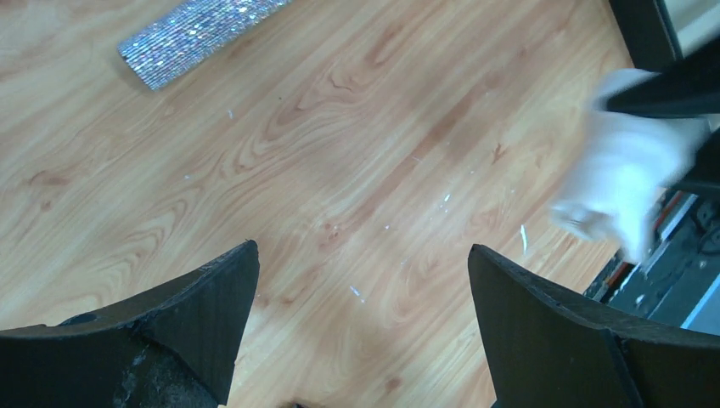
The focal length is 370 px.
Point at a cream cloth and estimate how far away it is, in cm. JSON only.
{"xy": [638, 150], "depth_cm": 18.4}
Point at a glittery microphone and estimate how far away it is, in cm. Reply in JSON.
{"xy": [173, 44], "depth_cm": 26.3}
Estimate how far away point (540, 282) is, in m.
0.104
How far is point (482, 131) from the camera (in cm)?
38.1
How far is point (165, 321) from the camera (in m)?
0.079
